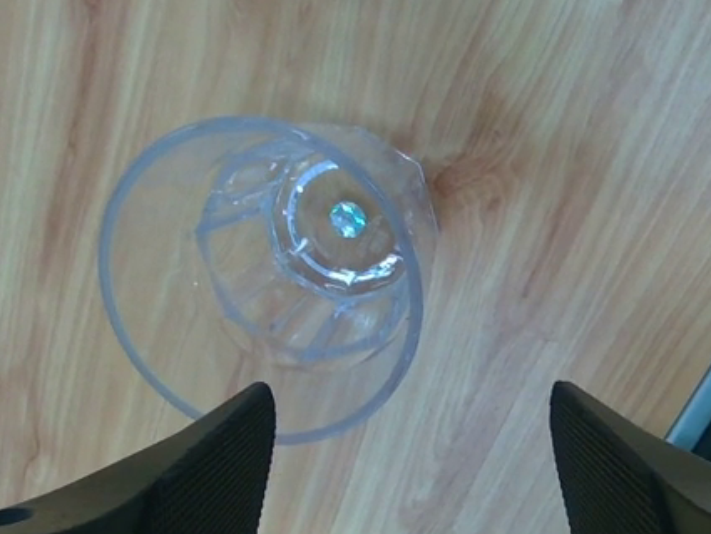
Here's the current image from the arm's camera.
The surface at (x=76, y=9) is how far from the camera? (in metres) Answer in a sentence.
The distance from the camera to the surface at (x=76, y=9) is 0.248 metres.
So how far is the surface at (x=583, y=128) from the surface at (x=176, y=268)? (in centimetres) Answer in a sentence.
The actual distance between the surface at (x=583, y=128) and the surface at (x=176, y=268) is close to 16.3 centimetres.
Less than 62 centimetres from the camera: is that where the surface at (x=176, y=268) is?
Yes.
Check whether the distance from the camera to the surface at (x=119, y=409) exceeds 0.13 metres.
Yes.
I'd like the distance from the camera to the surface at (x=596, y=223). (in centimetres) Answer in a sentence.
From the lens, the surface at (x=596, y=223) is about 22.0 centimetres away.
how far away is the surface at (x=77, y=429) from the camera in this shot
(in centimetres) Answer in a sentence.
From the viewpoint of this photo, the surface at (x=77, y=429) is 30.3 centimetres away.
